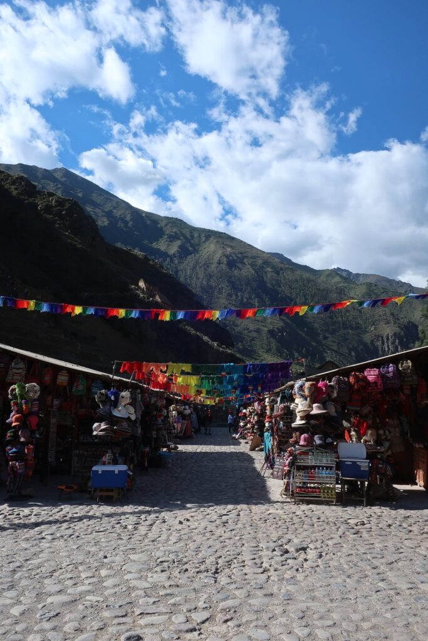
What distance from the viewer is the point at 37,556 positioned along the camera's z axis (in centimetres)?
605

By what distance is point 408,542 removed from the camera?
22.6ft

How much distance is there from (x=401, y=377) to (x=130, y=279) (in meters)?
61.7

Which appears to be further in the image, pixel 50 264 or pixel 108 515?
pixel 50 264

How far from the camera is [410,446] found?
466 inches

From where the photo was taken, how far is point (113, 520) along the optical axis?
8.13 m

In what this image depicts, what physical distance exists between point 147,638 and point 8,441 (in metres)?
6.89

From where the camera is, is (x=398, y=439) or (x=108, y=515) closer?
(x=108, y=515)

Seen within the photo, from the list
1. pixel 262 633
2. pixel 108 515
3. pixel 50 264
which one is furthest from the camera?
pixel 50 264

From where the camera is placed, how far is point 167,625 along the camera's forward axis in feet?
13.5

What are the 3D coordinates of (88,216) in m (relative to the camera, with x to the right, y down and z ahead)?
(-17.76, -14.62, 69.94)

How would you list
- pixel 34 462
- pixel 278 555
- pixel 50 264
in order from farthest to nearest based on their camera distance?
pixel 50 264, pixel 34 462, pixel 278 555

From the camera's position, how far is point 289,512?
891 cm

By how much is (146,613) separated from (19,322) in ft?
125

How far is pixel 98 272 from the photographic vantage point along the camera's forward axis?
61750 mm

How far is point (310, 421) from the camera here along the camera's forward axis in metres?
10.3

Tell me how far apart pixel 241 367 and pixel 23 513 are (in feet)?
38.5

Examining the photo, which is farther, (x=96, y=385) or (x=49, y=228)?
(x=49, y=228)

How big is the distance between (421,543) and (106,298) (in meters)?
51.4

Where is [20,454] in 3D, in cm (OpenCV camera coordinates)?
(-377, 260, 965)

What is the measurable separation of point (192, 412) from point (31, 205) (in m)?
41.1

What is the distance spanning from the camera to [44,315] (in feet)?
141

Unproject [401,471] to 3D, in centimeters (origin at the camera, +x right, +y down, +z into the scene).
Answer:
(455, 366, 1200)
